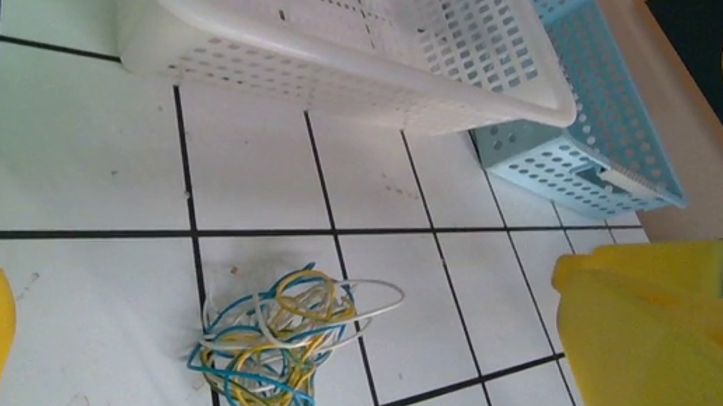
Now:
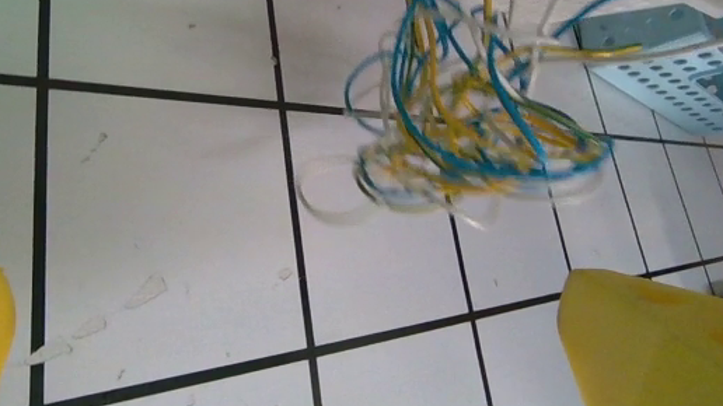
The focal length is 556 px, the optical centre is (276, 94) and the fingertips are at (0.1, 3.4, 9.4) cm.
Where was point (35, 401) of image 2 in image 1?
out of view
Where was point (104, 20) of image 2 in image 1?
[38, 176]
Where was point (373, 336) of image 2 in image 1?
out of view
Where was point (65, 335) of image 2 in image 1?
out of view
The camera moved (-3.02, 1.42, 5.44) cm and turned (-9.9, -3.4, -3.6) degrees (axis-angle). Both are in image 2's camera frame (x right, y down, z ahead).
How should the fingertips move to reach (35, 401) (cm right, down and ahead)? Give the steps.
Match in image 1: out of view, so can't triangulate
Estimated depth: about 15.7 cm
Right of the camera: about -6.9 cm
Down from the camera: about 8.8 cm
Offset = (right, down, depth) - fingertips = (-6.9, 8.8, 15.7) - (0.1, 3.4, 9.4) = (-7.0, 5.4, 6.3) cm
Would the fingertips close on that exact spot? no
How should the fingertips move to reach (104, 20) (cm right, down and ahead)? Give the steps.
Match in image 1: (38, 176)
Lens distortion: small
Corrected for the turn = (38, 176) rotated by (9.9, 3.4, 3.6) degrees = (76, 65)
Parallax in y = 65 - 20 = 45 px
Pixels from centre = 65 - 94 = -29 px
Depth = (focal length * move down - pixels from centre * move ahead) / parallax = (556 * 1.42 - (-29) * 5.44) / 45 = (789.52 - (-157.76)) / 45 = 947.28 / 45 = 21.1 cm
Right of the camera = (x - centre x) * depth / focal length = (104 - 276) * 21.1 / 556 = -6.5 cm
Down from the camera = (y - centre y) * depth / focal length = (20 - 94) * 21.1 / 556 = -2.8 cm
Offset = (right, down, depth) - fingertips = (-6.5, -2.8, 21.1) - (0.1, 3.4, 9.4) = (-6.6, -6.2, 11.7) cm
Would the fingertips close on that exact spot? no
